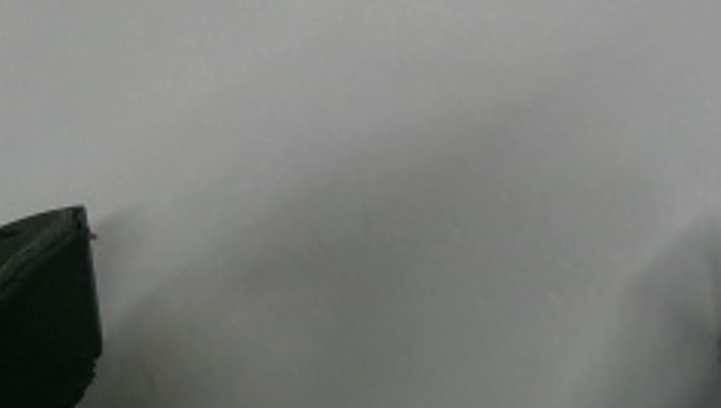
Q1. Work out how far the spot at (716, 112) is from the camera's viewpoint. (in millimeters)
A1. 120 millimeters

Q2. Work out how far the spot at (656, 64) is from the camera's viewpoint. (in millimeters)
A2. 125 millimeters

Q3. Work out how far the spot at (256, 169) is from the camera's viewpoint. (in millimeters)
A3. 119 millimeters

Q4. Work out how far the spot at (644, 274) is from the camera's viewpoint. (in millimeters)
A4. 108 millimeters

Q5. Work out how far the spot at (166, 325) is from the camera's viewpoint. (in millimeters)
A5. 108 millimeters

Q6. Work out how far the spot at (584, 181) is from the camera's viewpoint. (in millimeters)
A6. 115 millimeters

